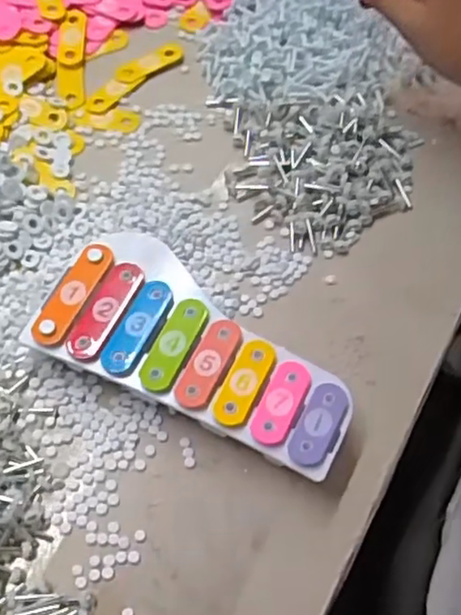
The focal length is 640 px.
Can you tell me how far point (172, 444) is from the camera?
43.9 centimetres

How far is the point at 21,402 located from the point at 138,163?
0.753 feet

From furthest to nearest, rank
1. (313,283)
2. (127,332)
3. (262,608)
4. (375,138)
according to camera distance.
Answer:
(375,138) → (313,283) → (127,332) → (262,608)

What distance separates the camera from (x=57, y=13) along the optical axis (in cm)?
63.5

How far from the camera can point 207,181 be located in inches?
22.01

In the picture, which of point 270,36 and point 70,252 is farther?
point 270,36

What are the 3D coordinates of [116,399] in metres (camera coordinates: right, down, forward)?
(-0.083, 0.068, 0.457)

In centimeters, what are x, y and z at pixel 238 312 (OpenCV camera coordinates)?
(0.6, 0.7, 49.4)

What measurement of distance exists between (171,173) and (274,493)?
0.28m

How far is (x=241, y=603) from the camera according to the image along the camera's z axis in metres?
0.38

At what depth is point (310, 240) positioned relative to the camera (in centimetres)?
52.4

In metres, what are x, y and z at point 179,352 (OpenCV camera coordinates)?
(-0.035, 0.032, 0.436)

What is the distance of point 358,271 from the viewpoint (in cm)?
51.7

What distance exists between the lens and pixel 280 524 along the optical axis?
40.8 cm

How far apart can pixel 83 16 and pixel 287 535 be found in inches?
19.86

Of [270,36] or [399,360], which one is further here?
[270,36]

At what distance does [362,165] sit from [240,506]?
296 mm

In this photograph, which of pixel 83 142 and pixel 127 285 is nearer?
pixel 127 285

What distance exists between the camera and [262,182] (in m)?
0.55

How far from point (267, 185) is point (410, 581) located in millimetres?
329

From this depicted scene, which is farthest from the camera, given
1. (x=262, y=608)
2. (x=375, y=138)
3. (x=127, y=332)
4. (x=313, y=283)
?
(x=375, y=138)

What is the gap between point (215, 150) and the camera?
576mm

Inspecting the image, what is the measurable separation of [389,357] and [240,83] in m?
0.28
